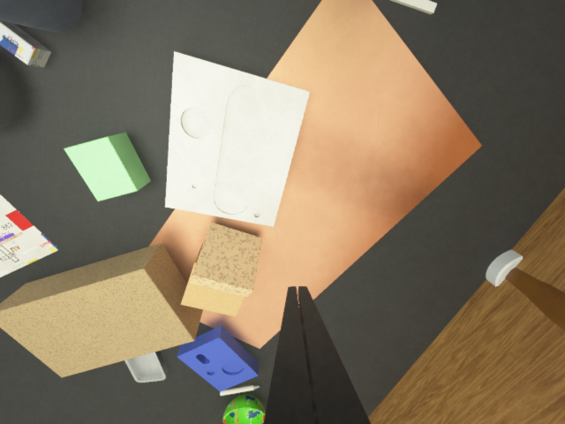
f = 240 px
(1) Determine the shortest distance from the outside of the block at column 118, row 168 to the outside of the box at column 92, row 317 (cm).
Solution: Around 9.3 cm.
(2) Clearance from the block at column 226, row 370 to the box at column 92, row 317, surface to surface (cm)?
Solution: Around 5.2 cm.
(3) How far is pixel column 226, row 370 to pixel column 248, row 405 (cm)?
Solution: Around 12.3 cm.
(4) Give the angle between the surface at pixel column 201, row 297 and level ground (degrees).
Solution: Around 0 degrees.
